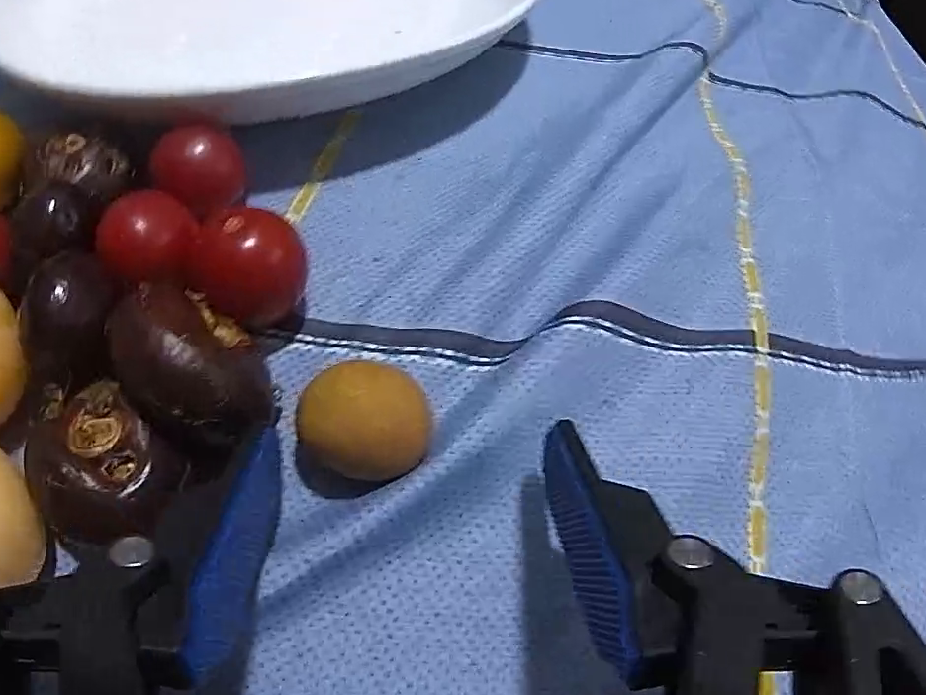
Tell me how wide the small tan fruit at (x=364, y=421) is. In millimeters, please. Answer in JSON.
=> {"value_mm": 28}
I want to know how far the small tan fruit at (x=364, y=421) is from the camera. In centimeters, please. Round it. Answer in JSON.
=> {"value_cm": 12}
